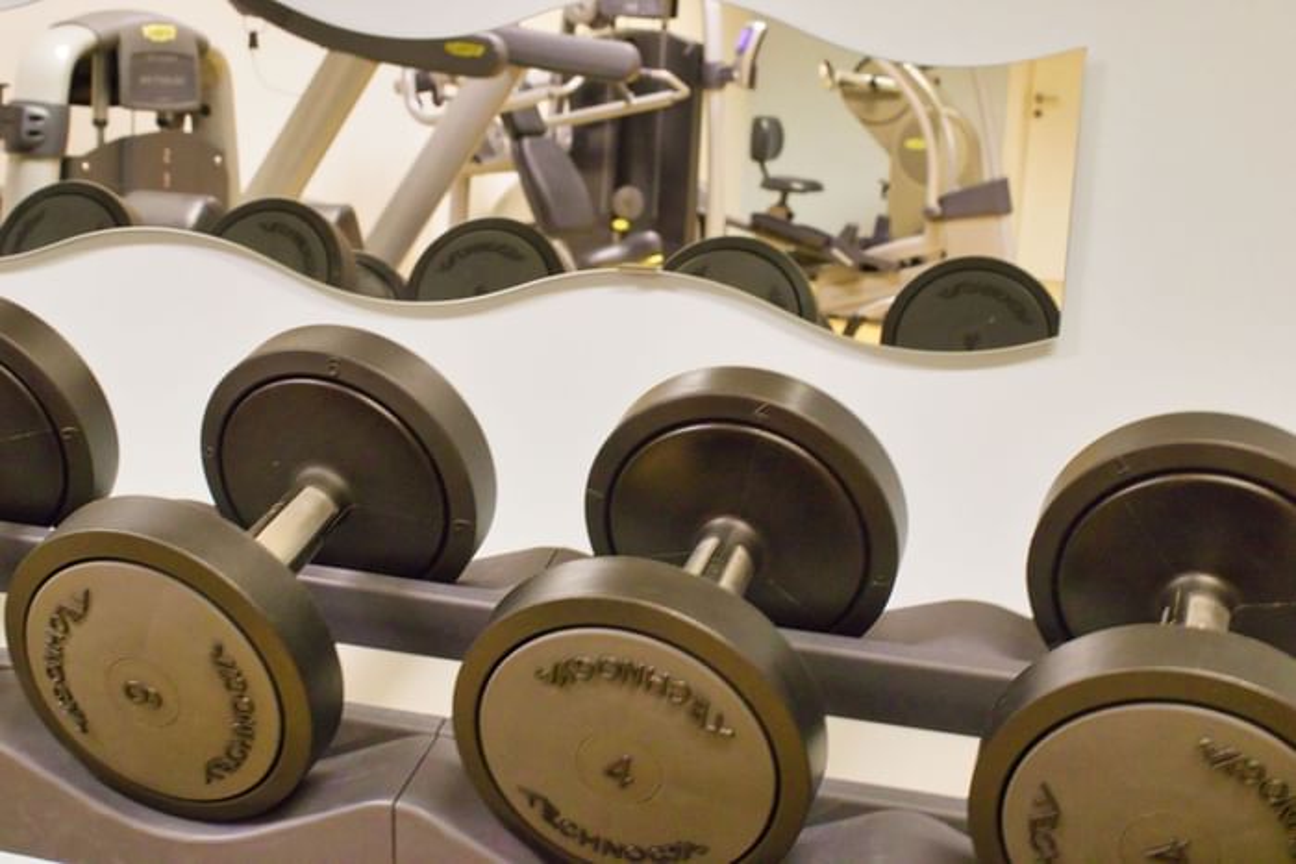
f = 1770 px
For this image, determine the depth of the spot at pixel 1126,598.
[A] 149.0 centimetres [B] 36.0 centimetres [C] 73.2 centimetres
C
depth of the round weight plate at 760,487
[A] 114.1 centimetres [B] 75.6 centimetres
B
What's the range from the camera to the dumbbell at 228,598?
[A] 66.8 centimetres [B] 30.4 centimetres [C] 146.9 centimetres [D] 13.8 centimetres
A
What distance is the spot at pixel 895,413 from the camera at?
[A] 155.4 centimetres [B] 534.1 centimetres [C] 83.8 centimetres [D] 288.1 centimetres
C
Let me know the depth of the spot at pixel 291,526.
[A] 38.2 centimetres [B] 75.8 centimetres [C] 150.5 centimetres
B
